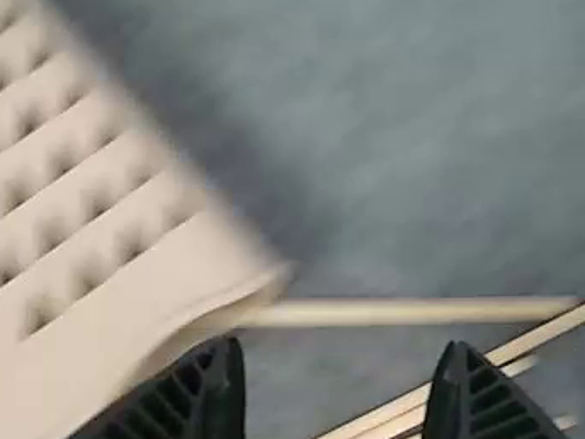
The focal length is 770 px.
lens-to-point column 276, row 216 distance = 286 millimetres
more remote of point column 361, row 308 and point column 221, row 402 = Point column 361, row 308
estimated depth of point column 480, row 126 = 300 millimetres
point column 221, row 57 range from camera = 302 millimetres
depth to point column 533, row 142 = 301 millimetres
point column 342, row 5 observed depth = 310 millimetres
